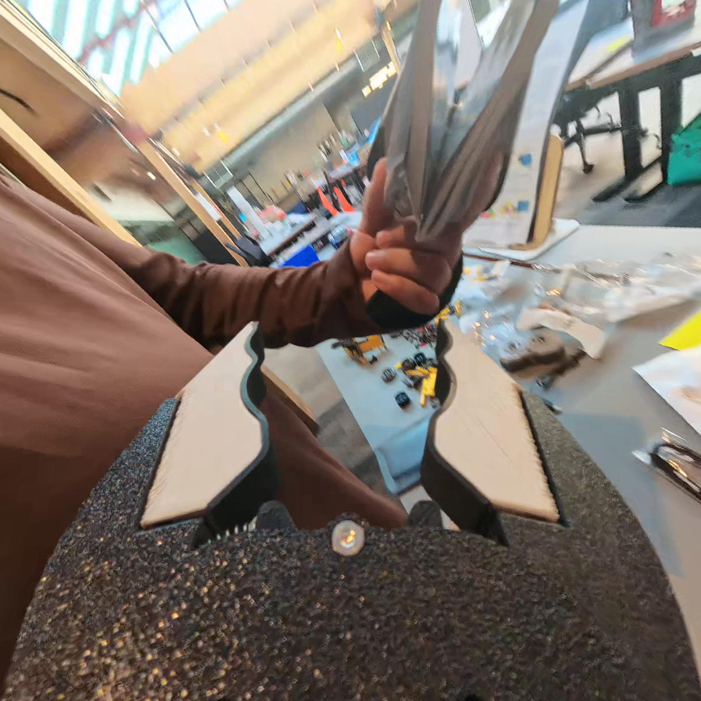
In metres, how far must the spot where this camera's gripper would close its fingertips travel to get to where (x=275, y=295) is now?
0.222

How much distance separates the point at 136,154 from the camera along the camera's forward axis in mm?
4608

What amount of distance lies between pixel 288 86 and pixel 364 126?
161.7 centimetres

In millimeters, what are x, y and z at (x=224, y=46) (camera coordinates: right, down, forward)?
(-1796, -4334, 4199)

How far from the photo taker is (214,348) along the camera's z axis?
1.299 feet

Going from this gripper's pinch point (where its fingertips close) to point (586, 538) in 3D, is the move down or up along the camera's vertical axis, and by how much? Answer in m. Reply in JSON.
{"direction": "down", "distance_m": 0.050}

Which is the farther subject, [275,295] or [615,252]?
[615,252]

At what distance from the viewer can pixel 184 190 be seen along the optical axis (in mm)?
4839

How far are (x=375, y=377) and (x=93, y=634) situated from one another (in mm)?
745

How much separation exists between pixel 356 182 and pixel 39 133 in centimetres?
417.1

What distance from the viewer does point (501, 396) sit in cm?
8.9

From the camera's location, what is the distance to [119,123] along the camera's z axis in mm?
4315

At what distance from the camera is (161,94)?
4328 mm

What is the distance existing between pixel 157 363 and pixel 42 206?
0.716 feet

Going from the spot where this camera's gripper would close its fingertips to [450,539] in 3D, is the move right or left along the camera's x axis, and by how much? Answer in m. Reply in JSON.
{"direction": "right", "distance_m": 0.018}

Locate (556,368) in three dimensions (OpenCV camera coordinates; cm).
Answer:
(35.7, 3.2, 50.9)

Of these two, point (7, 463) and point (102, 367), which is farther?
point (102, 367)

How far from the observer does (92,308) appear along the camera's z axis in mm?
238

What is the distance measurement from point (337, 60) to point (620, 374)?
626.9 cm

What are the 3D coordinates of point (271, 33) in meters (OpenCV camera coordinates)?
(-1.127, -4.537, 4.213)

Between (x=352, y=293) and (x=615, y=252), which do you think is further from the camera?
(x=615, y=252)

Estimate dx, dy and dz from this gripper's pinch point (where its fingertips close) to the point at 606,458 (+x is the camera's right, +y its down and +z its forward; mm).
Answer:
(282, 132, 170)

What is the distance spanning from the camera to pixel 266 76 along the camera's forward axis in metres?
4.765

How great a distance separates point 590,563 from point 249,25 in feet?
20.778

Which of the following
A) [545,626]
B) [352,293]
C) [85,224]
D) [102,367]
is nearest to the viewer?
[545,626]

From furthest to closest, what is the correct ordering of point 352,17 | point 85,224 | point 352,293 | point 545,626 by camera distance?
point 352,17, point 85,224, point 352,293, point 545,626

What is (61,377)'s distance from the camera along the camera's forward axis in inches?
7.38
